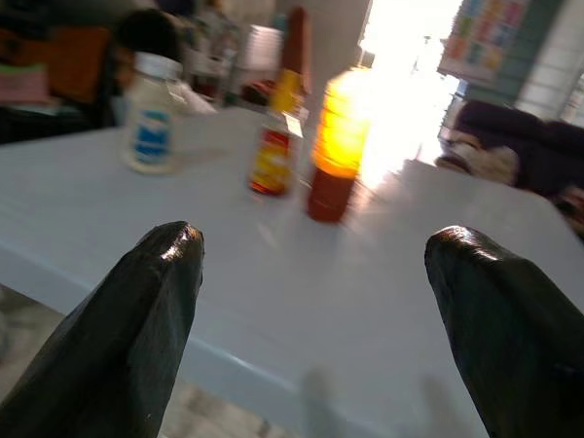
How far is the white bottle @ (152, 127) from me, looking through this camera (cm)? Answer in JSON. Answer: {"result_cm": 45.9}
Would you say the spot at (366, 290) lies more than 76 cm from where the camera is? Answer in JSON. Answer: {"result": false}
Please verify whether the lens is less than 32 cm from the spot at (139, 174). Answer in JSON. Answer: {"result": false}
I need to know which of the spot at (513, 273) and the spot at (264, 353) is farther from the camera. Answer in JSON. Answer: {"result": "spot at (264, 353)"}
